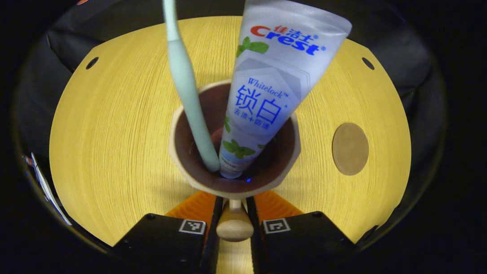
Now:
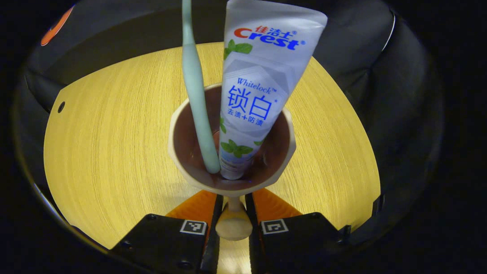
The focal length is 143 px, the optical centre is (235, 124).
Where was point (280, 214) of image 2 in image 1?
on the gripper
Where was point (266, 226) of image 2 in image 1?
on the gripper
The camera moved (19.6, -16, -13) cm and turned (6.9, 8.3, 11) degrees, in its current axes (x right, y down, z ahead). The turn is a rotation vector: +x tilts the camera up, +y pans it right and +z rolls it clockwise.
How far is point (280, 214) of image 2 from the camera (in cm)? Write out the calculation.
Same point in image 1: it moves with the camera, so can't triangulate
Estimated depth ~ 8.2 cm
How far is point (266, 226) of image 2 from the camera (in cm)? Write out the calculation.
Same point in image 1: it moves with the camera, so can't triangulate
Estimated depth ~ 6.5 cm
